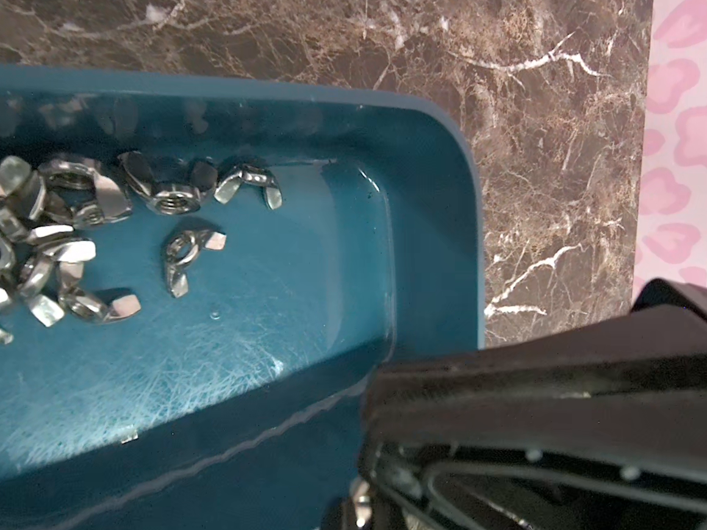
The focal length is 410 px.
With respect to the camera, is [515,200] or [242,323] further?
[515,200]

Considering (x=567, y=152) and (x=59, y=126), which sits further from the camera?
(x=567, y=152)

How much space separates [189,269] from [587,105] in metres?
0.392

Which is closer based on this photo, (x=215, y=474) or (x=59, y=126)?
(x=59, y=126)

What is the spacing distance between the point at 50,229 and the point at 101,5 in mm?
84

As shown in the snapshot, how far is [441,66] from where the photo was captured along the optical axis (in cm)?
27.5

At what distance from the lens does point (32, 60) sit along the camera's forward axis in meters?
0.154

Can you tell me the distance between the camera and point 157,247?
180 mm

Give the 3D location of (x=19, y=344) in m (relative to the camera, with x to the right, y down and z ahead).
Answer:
(-0.124, 0.028, 0.154)

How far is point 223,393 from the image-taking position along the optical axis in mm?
202

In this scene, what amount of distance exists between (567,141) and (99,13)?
1.196 ft

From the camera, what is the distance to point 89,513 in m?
0.170

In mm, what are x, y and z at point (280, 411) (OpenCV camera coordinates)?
(-40, 75, 220)

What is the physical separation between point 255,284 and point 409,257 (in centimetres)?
9.1

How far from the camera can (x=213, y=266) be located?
0.636 ft

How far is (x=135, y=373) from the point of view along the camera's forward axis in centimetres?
17.8

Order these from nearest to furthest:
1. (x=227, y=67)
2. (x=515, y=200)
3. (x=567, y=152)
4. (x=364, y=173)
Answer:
(x=227, y=67), (x=364, y=173), (x=515, y=200), (x=567, y=152)

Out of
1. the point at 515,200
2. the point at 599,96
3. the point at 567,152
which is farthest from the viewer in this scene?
the point at 599,96

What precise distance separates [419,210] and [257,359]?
0.116m

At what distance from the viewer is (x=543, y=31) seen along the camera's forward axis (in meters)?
0.339

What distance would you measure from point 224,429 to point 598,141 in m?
0.426

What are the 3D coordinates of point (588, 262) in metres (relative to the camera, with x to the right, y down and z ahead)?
(0.250, -0.002, 0.428)

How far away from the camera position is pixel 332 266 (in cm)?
23.3
